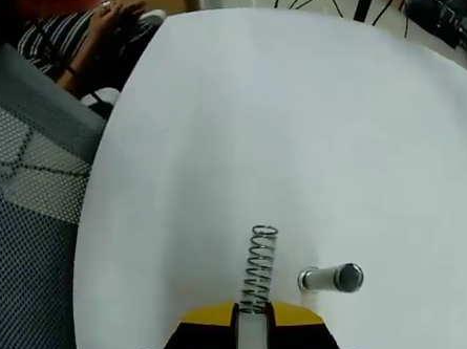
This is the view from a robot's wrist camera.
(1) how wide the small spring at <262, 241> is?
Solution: 1.6 centimeters
